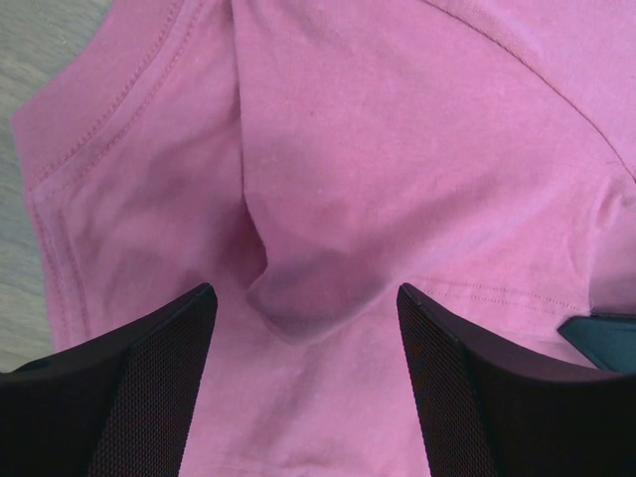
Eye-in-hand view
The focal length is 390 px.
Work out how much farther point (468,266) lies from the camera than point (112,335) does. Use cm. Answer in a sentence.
Point (468,266) sits 10.5 centimeters further back.

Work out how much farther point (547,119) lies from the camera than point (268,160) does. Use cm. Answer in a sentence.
Point (547,119) sits 2.8 centimeters further back.

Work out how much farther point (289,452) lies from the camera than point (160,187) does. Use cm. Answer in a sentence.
Point (289,452) sits 3.8 centimeters further back.

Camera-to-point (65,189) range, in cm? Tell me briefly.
Approximately 15.2 centimeters.

